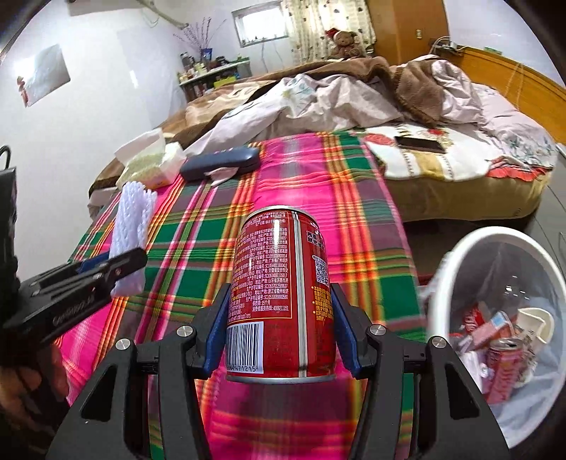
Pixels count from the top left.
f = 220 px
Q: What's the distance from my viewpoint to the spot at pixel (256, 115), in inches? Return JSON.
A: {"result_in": 20.8}
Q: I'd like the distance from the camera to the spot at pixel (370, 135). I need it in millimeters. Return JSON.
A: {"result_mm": 568}
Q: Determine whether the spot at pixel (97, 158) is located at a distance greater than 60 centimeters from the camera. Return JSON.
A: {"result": true}
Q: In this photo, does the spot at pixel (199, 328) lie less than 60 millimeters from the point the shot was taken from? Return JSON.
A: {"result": false}
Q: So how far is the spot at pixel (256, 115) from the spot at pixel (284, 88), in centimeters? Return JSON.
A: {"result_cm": 15.2}
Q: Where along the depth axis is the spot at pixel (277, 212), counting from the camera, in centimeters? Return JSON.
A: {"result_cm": 11.4}
